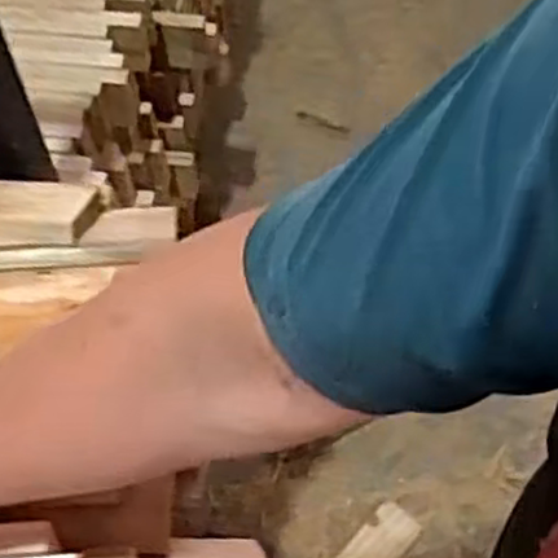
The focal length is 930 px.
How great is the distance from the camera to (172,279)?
36.1cm

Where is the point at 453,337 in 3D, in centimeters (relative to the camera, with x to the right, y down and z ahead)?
(5.1, 1.7, 27.3)

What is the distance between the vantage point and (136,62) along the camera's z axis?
45.74 inches

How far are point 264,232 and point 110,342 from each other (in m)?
0.081

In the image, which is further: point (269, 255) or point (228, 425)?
point (228, 425)

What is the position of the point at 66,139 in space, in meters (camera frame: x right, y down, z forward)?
(-0.223, -0.143, 1.025)

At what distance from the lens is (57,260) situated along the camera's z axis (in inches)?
28.79

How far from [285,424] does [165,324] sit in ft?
0.194

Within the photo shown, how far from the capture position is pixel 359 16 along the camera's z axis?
1962mm

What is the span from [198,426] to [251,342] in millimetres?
54

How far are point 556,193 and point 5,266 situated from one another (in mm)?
565

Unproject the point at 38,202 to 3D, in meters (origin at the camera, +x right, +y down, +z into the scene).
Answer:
(-0.188, -0.057, 0.755)

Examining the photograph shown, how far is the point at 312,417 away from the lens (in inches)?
13.75

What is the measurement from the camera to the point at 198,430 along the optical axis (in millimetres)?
371

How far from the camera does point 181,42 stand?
1.254m

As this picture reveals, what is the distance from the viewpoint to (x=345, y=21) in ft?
6.400

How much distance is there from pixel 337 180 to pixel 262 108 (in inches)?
58.97

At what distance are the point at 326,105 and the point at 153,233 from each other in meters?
1.137

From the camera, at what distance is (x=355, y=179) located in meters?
0.307
